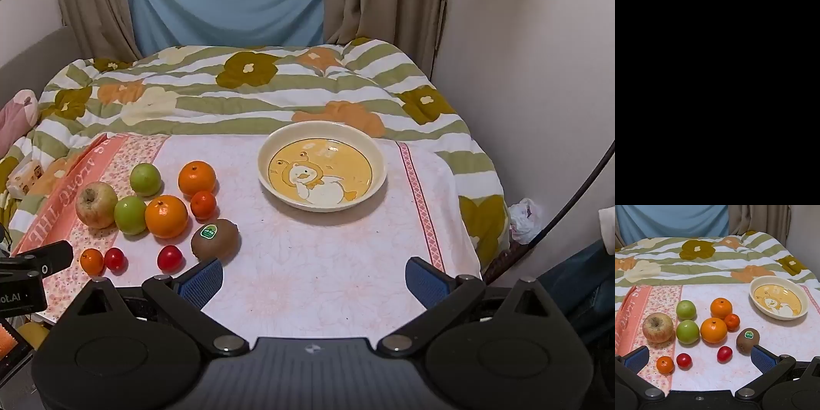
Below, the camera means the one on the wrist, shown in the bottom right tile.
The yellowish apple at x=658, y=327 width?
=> 2.8 in.
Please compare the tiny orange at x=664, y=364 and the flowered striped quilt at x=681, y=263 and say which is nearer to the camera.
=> The tiny orange.
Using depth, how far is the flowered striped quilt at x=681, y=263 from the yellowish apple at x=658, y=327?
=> 29.5 in.
